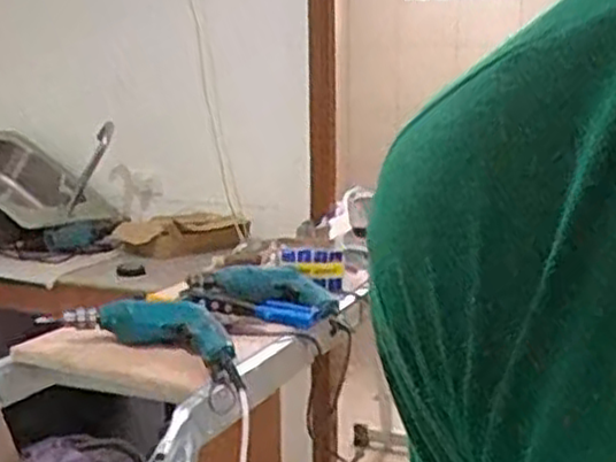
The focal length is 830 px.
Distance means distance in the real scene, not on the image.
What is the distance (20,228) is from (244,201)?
0.655 meters

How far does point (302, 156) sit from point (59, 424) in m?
1.120

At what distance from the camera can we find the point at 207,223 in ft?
7.807

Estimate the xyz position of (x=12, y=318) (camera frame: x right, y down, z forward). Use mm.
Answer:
(-826, 245, 2319)

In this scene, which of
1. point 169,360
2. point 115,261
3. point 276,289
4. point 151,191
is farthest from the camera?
point 151,191

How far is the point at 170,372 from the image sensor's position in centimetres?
116.7

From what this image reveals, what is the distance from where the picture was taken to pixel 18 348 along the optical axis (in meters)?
1.184

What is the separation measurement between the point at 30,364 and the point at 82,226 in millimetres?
1434

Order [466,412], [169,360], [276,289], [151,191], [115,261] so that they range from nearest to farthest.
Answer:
1. [466,412]
2. [169,360]
3. [276,289]
4. [115,261]
5. [151,191]

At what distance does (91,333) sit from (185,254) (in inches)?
41.85

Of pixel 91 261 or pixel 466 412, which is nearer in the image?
pixel 466 412

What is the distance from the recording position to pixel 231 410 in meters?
1.080

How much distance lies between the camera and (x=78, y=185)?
96.43 inches

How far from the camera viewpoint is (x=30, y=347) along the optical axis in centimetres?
122.8

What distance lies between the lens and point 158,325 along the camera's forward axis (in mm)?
1245

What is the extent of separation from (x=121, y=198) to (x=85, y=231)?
0.151 m

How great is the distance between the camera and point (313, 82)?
2221 mm

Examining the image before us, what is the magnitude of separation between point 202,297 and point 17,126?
1647 mm

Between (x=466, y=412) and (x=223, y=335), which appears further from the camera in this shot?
(x=223, y=335)

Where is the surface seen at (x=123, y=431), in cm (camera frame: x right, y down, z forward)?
(-55.9, 60.7, 251.3)

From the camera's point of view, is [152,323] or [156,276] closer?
[152,323]

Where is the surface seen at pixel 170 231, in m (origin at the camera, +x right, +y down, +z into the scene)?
(-0.382, 0.002, 2.307)

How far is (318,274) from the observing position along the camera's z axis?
1.576 m
